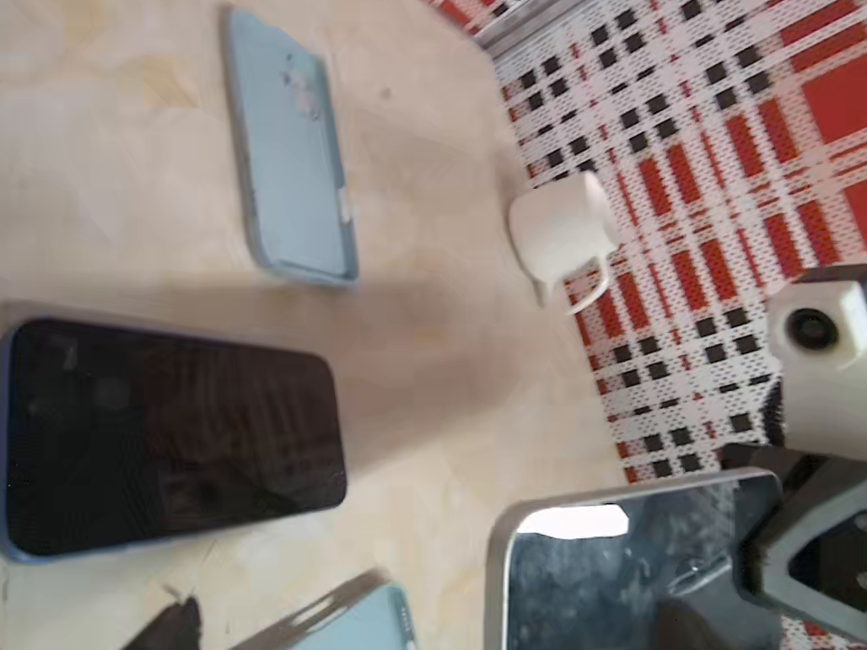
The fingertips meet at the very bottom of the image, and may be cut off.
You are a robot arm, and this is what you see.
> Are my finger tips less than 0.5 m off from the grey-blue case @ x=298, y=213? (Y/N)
Y
